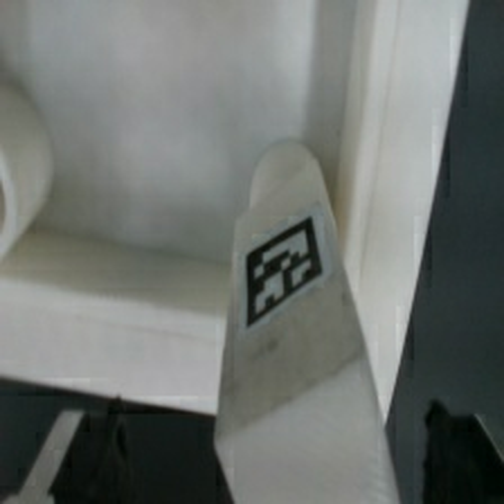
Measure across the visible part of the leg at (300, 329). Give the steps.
Real size ≈ 3.2 cm
Edge pixels: (225, 343), (358, 319)
Size in the image = √((358 − 225)² + (343 − 319)²) = 135 px
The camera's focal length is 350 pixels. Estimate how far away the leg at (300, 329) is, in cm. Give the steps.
Distance from the camera = focal length × real size ÷ size in the image = 350 × 3.2 ÷ 135 = 8.3 cm
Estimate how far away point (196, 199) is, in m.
0.154
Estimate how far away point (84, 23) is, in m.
0.136
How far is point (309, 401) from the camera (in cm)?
6.8
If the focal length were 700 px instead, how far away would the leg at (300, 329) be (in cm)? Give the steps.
Distance from the camera = focal length × real size ÷ size in the image = 700 × 3.2 ÷ 135 = 16.6 cm
